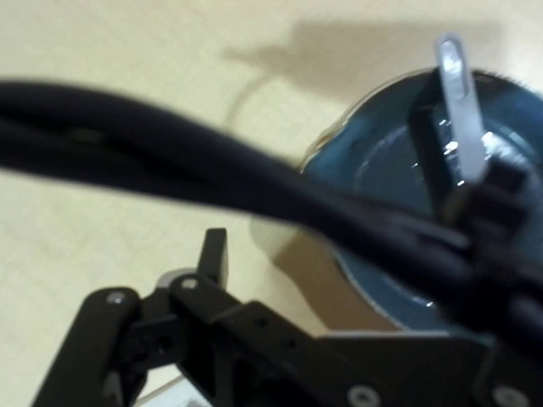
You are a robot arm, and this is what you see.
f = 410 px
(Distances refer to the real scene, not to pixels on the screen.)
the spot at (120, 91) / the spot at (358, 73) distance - 7.2 inches
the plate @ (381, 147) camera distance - 11.6 inches
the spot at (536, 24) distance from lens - 12.9 inches
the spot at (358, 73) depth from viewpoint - 12.6 inches
